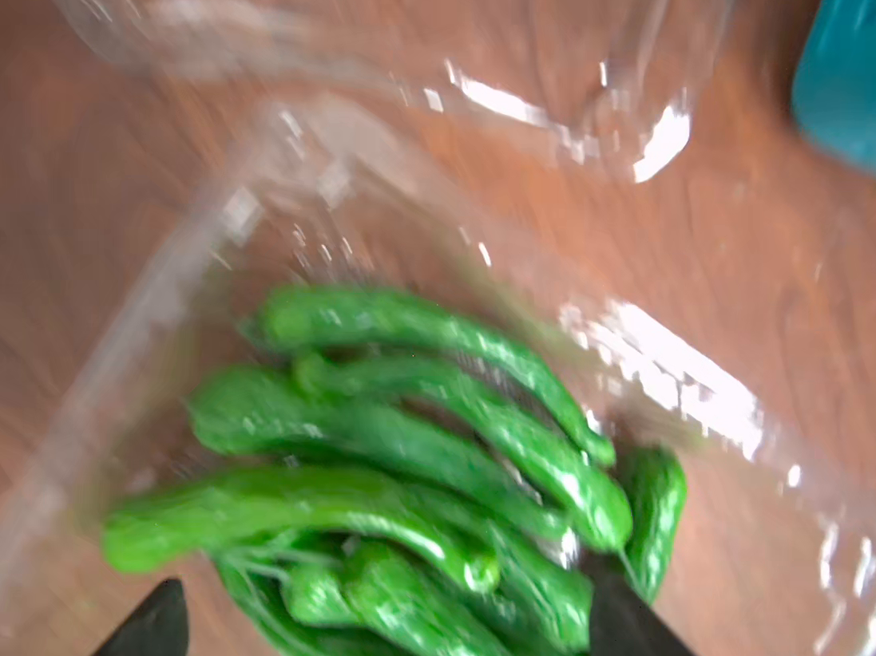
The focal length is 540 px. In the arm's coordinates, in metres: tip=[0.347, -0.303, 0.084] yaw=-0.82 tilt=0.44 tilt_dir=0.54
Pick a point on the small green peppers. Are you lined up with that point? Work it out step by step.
Small green peppers: at (385, 458)
Going straight down, the gripper lands at: (384, 496)
Gap right in the image ≈ 0.001 m
Gap up in the image ≈ 0.006 m
Image right, in the arm's axes = (cos(yaw), sin(yaw)) = (cos(-0.82), sin(-0.82)) = (0.682, -0.731)
Image up, in the arm's axes = (-sin(yaw), cos(yaw)) = (0.731, 0.682)
Move = gap right × image right + gap up × image up = 0.001 × (0.682, -0.731) + 0.006 × (0.731, 0.682) = (0.005, 0.003) m
Target = tip + move = (0.347, -0.303) + (0.005, 0.003) = (0.352, -0.300) m
Distance to move = √(0.005² + 0.003²) = 0.006 m
Lined up (within 0.02 m)? 0.006 < 0.02, so yes
